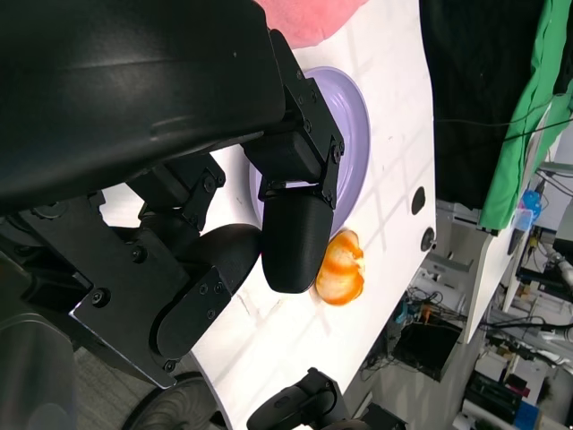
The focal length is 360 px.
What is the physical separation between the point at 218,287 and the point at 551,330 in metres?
2.523

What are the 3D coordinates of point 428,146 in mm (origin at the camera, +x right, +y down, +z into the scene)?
(260, -130, 671)

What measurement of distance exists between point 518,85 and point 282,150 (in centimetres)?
86.7

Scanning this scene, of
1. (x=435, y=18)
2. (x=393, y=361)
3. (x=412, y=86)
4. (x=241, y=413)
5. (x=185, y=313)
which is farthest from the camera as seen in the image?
(x=393, y=361)

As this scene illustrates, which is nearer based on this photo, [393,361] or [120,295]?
[120,295]

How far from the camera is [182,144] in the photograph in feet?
0.233

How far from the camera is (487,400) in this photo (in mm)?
4006

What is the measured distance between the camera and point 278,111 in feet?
0.319

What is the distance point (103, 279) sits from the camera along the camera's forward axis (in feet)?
0.264

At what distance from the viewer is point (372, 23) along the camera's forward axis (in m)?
0.429

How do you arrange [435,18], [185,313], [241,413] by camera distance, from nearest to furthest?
[185,313] < [241,413] < [435,18]

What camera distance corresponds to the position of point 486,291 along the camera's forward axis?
1.335 meters

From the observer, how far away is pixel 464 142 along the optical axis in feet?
2.987

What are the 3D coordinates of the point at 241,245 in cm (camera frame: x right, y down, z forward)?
(-1.6, 1.0, 11.6)

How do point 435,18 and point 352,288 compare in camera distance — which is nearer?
point 352,288

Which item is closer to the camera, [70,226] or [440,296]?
[70,226]

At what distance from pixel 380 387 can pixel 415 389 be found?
85.6cm

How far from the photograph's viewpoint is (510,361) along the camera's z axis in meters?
4.189

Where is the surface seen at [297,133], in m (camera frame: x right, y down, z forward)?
(0.002, -0.028, 0.120)

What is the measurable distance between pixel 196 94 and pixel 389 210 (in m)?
0.578

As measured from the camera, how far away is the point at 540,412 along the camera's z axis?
3.825 meters

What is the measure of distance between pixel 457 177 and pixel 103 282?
1037mm

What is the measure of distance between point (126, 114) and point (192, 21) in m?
0.026
